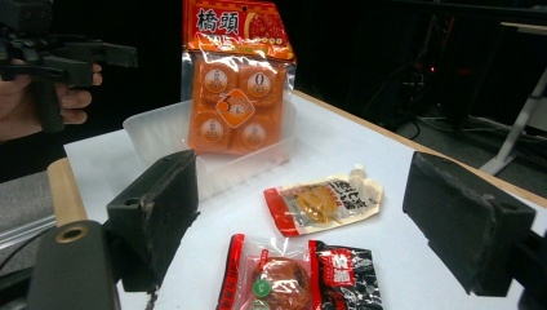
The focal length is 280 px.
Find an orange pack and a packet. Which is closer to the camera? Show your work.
Orange pack: at (238, 54), depth ≈ 44.2 cm
Packet: at (321, 204), depth ≈ 36.5 cm
Comparison: 36.5 < 44.2
Answer: packet
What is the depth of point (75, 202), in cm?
41.2
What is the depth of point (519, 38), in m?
1.550
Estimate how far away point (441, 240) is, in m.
0.082
